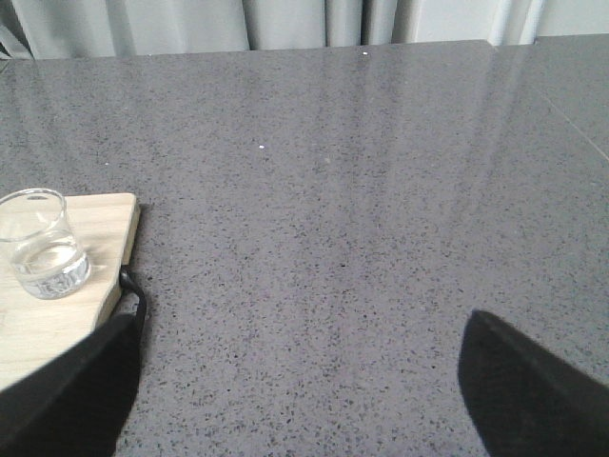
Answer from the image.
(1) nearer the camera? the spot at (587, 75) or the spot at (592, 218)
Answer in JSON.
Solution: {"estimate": "spot at (592, 218)"}
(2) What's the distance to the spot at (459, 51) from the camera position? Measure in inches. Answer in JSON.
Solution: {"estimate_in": 26}
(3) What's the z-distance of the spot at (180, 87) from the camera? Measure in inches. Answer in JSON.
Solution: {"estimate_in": 23}
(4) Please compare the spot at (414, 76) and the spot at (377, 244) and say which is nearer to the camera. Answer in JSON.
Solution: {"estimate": "spot at (377, 244)"}
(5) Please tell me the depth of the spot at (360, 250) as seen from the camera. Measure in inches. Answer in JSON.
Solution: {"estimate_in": 15}
